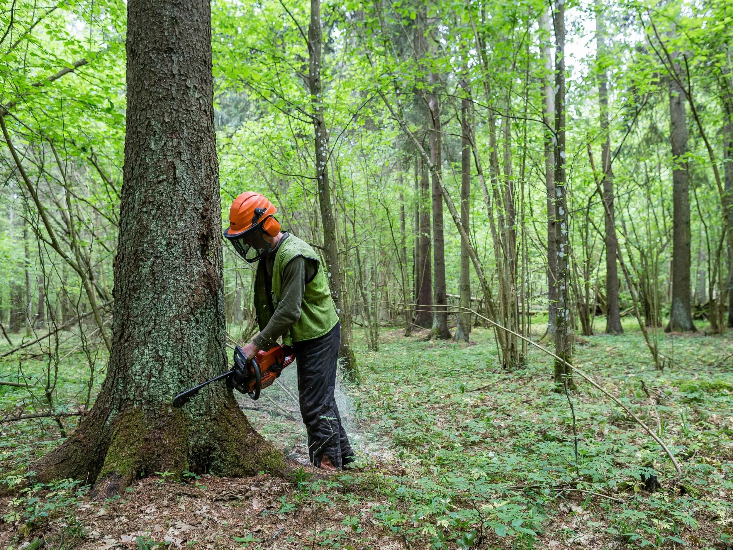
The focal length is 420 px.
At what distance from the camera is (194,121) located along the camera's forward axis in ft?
9.66

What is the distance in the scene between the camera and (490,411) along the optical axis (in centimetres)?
523

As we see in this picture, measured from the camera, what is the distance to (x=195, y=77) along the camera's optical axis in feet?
9.74

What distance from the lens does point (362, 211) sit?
12938 millimetres

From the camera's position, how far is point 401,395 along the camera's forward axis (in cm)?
622

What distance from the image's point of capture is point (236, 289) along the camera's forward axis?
12562 millimetres

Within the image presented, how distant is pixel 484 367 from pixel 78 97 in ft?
26.2

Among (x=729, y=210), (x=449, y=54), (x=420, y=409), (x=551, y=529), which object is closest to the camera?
(x=551, y=529)

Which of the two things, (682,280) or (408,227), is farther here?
(408,227)

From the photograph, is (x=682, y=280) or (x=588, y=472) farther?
(x=682, y=280)

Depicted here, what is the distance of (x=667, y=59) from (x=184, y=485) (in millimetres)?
9404

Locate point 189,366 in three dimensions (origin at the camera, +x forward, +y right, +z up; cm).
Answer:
(283, -118, -61)

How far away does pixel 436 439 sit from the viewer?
4.24 meters

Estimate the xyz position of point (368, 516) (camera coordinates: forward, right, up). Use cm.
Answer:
(247, 1, -140)

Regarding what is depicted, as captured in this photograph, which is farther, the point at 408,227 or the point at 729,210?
the point at 408,227

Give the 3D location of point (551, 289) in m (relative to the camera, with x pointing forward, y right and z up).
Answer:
(8.43, 3.68, -0.28)

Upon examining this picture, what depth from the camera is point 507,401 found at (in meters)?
5.55

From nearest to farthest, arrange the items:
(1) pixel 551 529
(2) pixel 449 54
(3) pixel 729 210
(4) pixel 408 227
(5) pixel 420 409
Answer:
(1) pixel 551 529
(5) pixel 420 409
(2) pixel 449 54
(3) pixel 729 210
(4) pixel 408 227

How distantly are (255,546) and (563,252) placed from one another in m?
4.89

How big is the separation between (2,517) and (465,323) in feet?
35.3

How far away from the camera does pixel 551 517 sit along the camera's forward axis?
8.83ft

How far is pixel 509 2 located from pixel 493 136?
1944 mm

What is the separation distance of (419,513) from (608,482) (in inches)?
58.7
